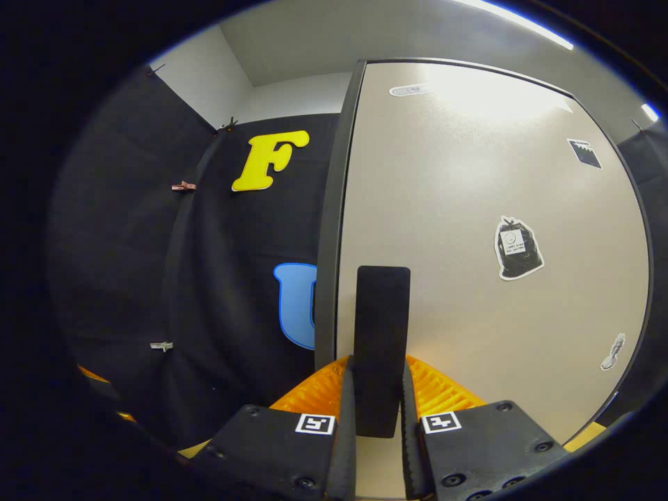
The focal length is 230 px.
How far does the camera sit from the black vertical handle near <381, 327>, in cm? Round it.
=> 11 centimeters.
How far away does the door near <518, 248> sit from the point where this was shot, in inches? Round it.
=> 5 inches.
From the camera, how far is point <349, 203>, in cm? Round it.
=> 17 centimeters.
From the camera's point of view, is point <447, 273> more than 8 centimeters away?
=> Yes.
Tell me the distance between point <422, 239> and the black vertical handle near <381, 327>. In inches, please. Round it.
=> 3 inches.
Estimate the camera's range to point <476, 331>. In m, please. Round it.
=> 0.12 meters.
